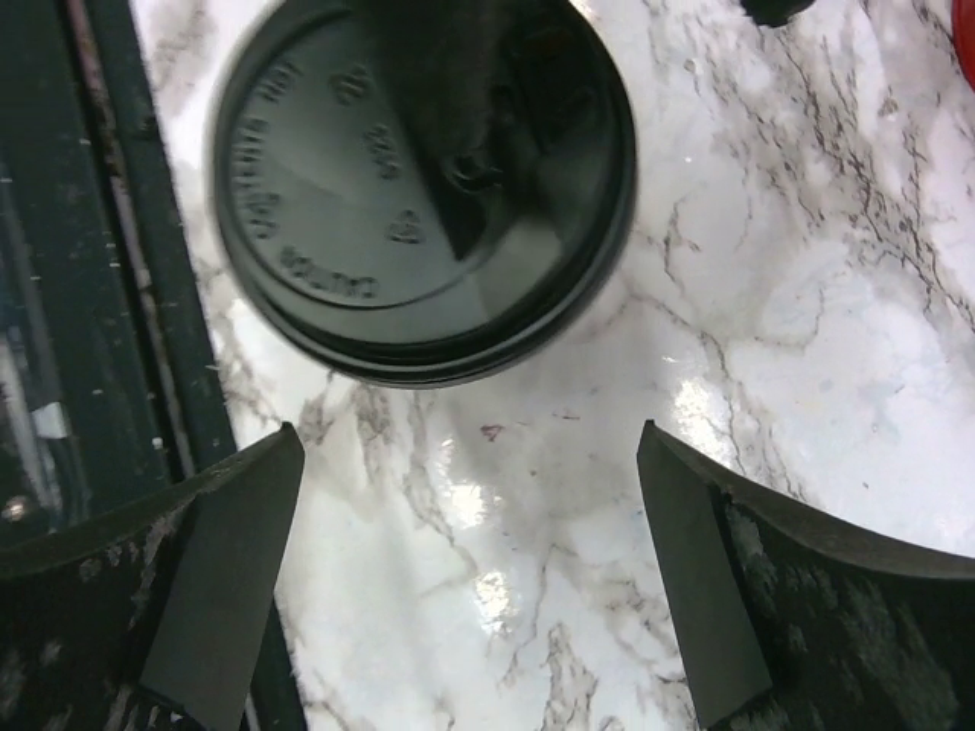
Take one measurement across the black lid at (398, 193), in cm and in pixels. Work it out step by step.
Real span ≈ 8.2 cm
Edge pixels: (215, 193), (634, 193)
Apparent span = 634 - 215 = 419 px
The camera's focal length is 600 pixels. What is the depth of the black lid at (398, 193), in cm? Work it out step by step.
Distance from the camera = focal length · real span / apparent span = 600 · 8.2 / 419 = 11.7 cm
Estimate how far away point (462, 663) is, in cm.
24.1
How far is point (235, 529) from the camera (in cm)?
11.2
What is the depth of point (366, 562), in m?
0.246
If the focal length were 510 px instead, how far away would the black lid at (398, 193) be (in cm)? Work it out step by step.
Distance from the camera = focal length · real span / apparent span = 510 · 8.2 / 419 = 10.0 cm
